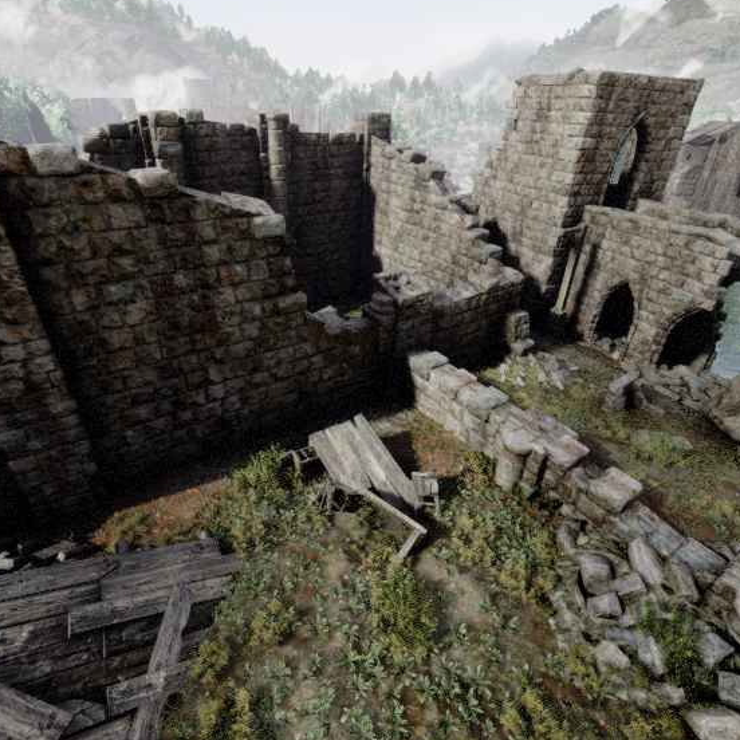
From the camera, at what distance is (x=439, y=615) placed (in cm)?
748

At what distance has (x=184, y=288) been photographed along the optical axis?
29.5 ft

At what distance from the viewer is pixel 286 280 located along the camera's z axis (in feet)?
33.6

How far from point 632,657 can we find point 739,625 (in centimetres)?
173

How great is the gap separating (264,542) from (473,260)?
1223 cm

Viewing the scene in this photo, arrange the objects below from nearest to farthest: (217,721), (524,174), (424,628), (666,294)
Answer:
(217,721), (424,628), (666,294), (524,174)

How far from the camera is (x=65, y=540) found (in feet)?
28.4

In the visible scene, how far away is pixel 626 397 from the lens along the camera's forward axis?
13.5 meters

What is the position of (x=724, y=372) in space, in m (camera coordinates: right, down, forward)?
(18.14, 0.08, 21.88)

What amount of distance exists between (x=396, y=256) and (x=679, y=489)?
1417 cm

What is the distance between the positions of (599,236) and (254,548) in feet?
56.4

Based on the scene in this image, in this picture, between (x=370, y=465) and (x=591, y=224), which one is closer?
(x=370, y=465)

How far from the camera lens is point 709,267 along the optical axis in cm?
1404

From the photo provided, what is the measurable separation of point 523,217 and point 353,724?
19289 millimetres

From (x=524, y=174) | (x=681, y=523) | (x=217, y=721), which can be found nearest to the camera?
(x=217, y=721)

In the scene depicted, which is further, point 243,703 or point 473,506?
point 473,506

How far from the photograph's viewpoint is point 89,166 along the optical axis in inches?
284

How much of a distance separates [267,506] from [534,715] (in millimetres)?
6163

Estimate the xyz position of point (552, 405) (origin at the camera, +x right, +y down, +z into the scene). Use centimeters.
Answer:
(575, 110, 1347)

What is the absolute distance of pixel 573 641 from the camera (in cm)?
703

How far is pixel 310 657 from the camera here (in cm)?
688

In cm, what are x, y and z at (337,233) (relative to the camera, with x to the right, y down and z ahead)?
(-161, -670, 2098)

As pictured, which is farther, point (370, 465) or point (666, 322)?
point (666, 322)
